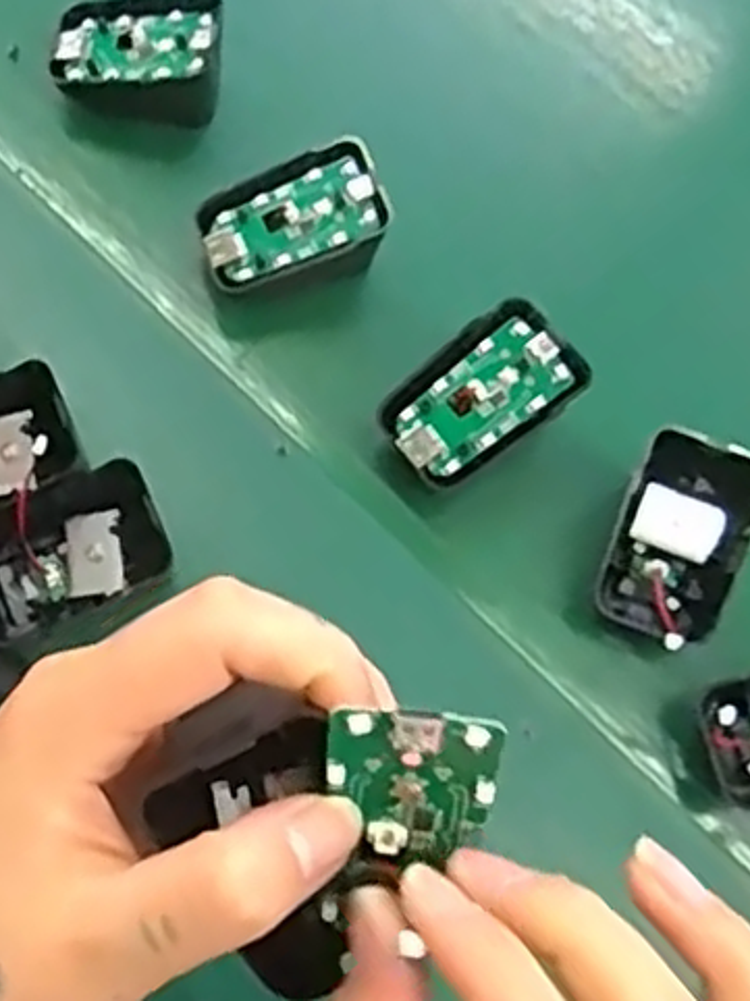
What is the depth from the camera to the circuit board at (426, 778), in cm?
22.3
